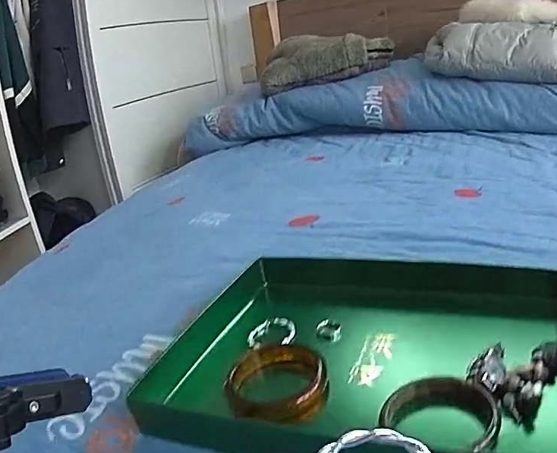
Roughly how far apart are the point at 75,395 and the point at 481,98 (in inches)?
45.76

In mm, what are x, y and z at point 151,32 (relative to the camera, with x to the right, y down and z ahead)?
(-520, -775, 1679)

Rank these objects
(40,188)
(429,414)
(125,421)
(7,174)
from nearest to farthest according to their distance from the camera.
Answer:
1. (429,414)
2. (125,421)
3. (7,174)
4. (40,188)

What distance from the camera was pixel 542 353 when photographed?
0.281 meters

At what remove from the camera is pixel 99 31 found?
1461mm

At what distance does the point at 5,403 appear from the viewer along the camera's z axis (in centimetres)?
16.4

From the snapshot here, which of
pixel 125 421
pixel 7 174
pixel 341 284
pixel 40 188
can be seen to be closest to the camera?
pixel 125 421

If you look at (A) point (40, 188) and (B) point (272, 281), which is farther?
(A) point (40, 188)

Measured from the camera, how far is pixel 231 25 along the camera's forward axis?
1976 mm

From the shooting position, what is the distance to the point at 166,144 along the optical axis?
1792mm

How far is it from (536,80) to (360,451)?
114.2 cm

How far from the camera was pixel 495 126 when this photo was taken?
1096mm

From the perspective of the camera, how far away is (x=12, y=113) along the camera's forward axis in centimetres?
130.0

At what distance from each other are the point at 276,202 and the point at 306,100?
0.660 m

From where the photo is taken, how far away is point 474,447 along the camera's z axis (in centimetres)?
22.1

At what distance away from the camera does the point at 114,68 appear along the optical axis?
1.541 meters

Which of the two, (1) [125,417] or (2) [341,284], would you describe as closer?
(1) [125,417]

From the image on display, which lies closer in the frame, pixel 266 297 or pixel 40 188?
pixel 266 297

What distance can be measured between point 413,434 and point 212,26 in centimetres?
205.9

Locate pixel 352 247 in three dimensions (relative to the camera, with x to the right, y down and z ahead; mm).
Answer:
(88, 25, 552)

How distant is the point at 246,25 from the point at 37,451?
1943 mm

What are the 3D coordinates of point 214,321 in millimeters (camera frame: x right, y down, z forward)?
(-58, 81, 404)

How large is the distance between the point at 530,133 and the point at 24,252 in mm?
1555
